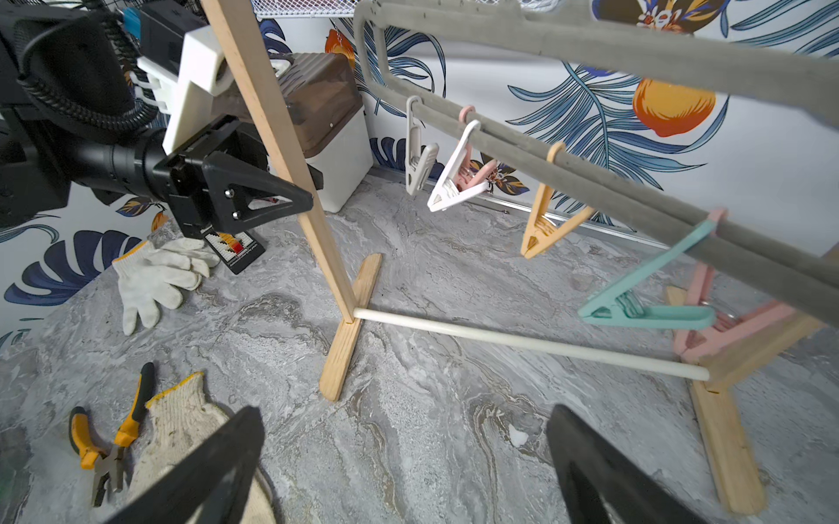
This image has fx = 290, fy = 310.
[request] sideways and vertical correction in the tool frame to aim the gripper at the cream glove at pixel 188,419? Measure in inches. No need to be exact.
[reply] Shift 12 inches to the left and 11 inches down.
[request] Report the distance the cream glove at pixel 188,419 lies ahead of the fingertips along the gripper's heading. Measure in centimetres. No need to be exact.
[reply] Around 20 centimetres to go.
